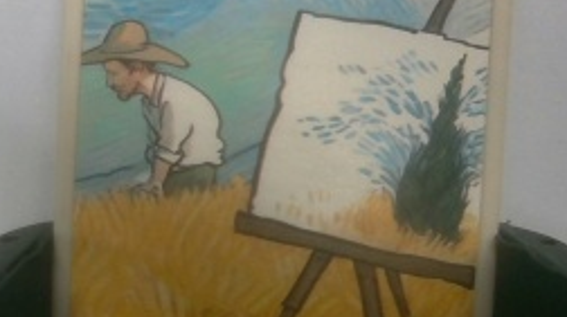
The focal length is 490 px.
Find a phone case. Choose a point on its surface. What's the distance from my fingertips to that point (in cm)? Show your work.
Where the fingertips would meet: at (262, 237), depth ≈ 11.2 cm
Phone case: at (282, 136), depth ≈ 7.7 cm
Ahead = object depth - fingertip depth = 7.7 - 11.2 = -3.5 cm
Right of the fingertips ≈ 0.0 cm
Down from the fingertips ≈ -1.8 cm
Straight-line distance = √(ahead² + right² + down²) = √((-3.5)² + 0.0² + (-1.8)²) = 3.9 cm
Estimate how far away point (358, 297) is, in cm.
7.7
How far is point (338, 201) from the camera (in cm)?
7.7
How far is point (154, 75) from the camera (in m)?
0.08
